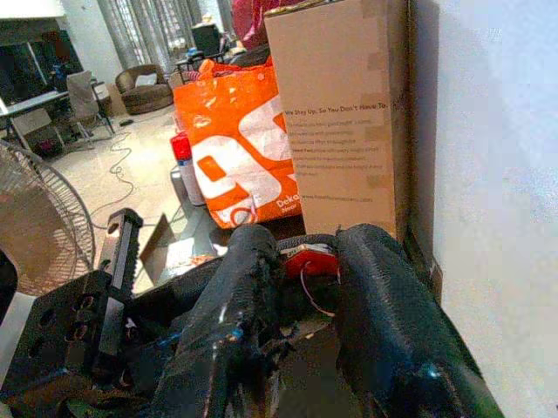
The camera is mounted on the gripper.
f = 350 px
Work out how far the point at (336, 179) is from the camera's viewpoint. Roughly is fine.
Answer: 55 cm
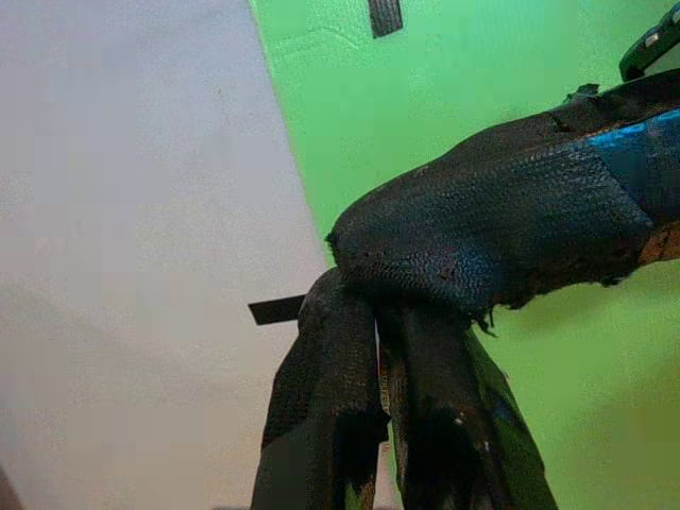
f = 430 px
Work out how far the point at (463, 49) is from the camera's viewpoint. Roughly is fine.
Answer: 25 cm
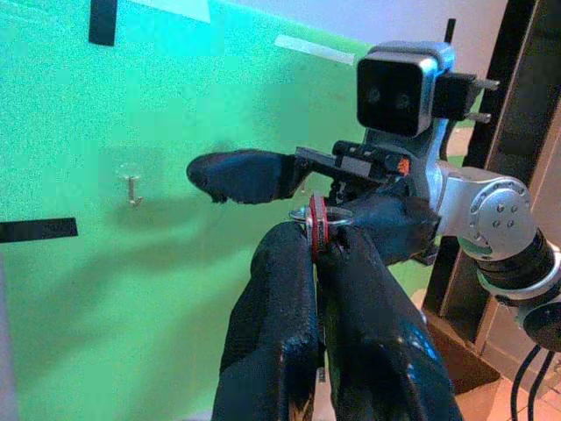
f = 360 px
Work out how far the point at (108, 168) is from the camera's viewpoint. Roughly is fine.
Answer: 31 cm
